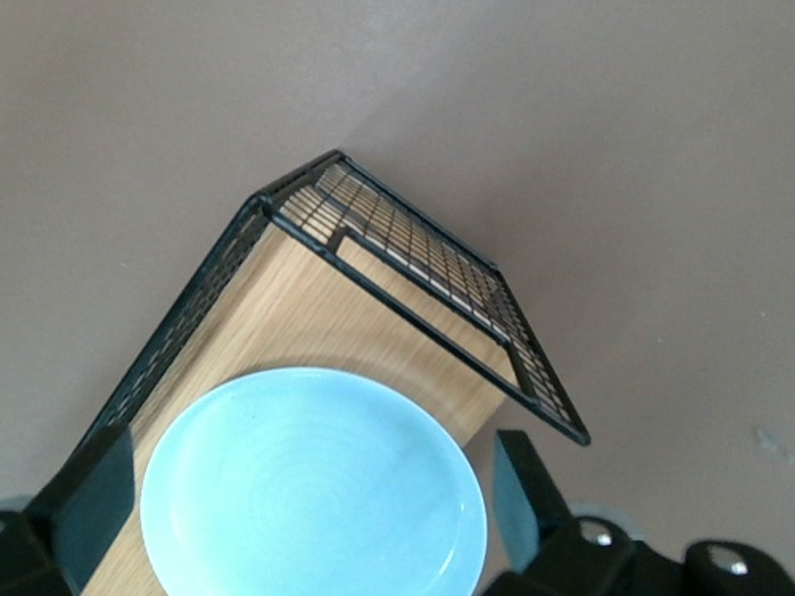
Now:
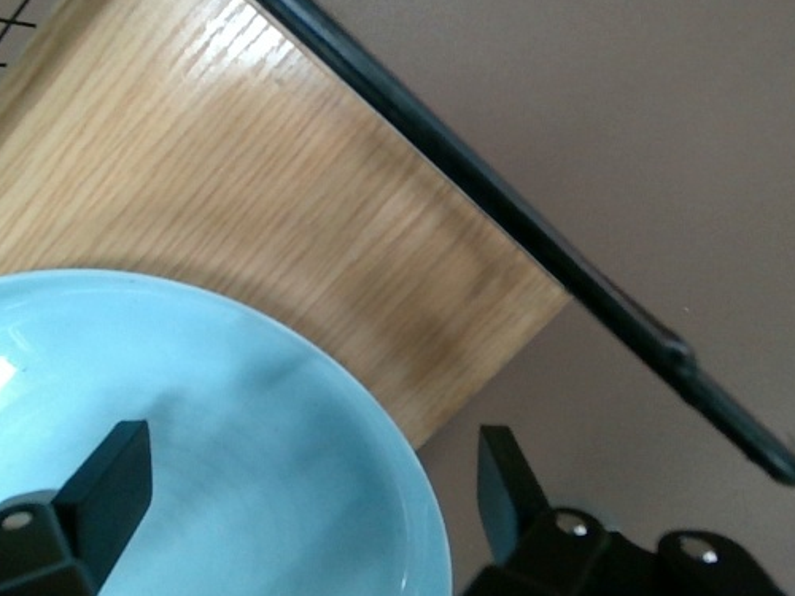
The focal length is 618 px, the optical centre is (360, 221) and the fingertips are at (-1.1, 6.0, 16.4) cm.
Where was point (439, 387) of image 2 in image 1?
[471, 412]
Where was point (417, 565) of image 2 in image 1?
[467, 510]
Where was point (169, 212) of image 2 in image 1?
[323, 332]
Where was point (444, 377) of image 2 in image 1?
[473, 407]
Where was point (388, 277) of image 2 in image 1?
[437, 357]
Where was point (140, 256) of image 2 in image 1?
[309, 355]
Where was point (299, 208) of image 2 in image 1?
[388, 326]
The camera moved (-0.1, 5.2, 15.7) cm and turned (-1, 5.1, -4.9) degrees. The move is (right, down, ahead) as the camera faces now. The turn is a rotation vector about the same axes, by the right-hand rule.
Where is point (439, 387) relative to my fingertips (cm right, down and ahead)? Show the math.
Same point in image 1: (471, 412)
Lens distortion: small
Corrected for the turn = (471, 412) rotated by (1, -5.1, 4.9) degrees = (399, 405)
Disparity in x = 399 - 439 = -40 px
Pixels from centre = 399 - 360 = 39 px
Depth = (focal length * move right - pixels from centre * move ahead) / disparity = (618 * (-0.1) - 39 * 15.7) / (-40) = (-61.8 - 612.3) / (-40) = -674.1 / (-40) = 16.9 cm
Right of the camera = (x - centre x) * depth / focal length = (439 - 360) * 16.9 / 618 = 2.2 cm
Down from the camera = (y - centre y) * depth / focal length = (387 - 221) * 16.9 / 618 = 4.5 cm
Offset = (right, down, depth) - fingertips = (2.2, 4.5, 16.9) - (-1.1, 6.0, 16.4) = (3.3, -1.5, 0.5) cm
Is that point where the fingertips would close? maybe
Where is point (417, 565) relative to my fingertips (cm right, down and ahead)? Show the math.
Same point in image 1: (467, 510)
Lens distortion: small
Corrected for the turn = (467, 510) rotated by (1, -5.1, 4.9) degrees = (386, 500)
Disparity in y = 500 - 565 = -65 px
Pixels from centre = 500 - 221 = 279 px
Depth = (focal length * move down - pixels from centre * move ahead) / disparity = (618 * 5.2 - 279 * 15.7) / (-65) = (3213.6 - 4380.3) / (-65) = -1166.7 / (-65) = 17.9 cm
Right of the camera = (x - centre x) * depth / focal length = (417 - 360) * 17.9 / 618 = 1.7 cm
Down from the camera = (y - centre y) * depth / focal length = (565 - 221) * 17.9 / 618 = 10.0 cm
Offset = (right, down, depth) - fingertips = (1.7, 10.0, 17.9) - (-1.1, 6.0, 16.4) = (2.8, 4.0, 1.5) cm
Is that point where the fingertips would close? no
